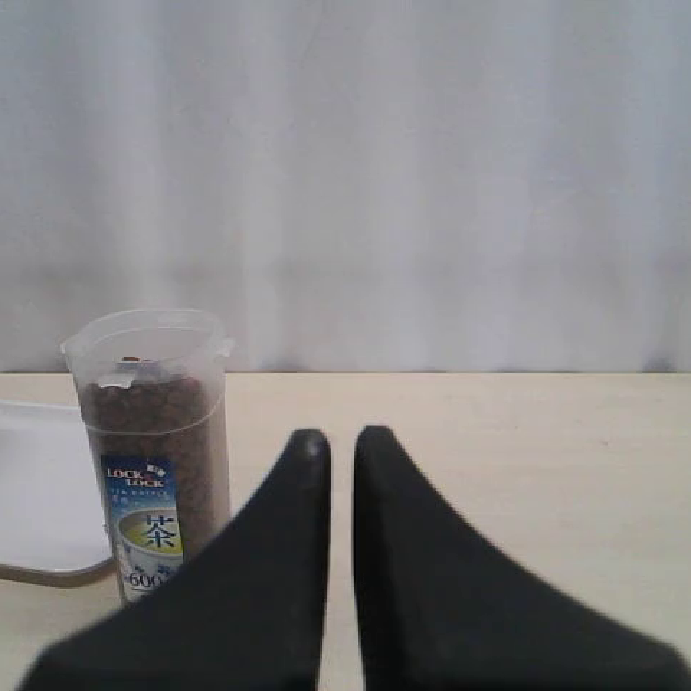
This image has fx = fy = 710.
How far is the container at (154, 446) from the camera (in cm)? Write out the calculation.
Real size ≈ 7.0 cm
Edges: (94, 463), (225, 434)
Size in pixels = √((225 - 94)² + (463 - 434)²) = 134 px
Distance from the camera = focal length × real size / size in pixels = 710 × 7.0 / 134 = 37.1 cm
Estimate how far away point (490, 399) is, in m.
0.682
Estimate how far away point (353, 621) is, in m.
0.415
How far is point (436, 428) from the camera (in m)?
0.630
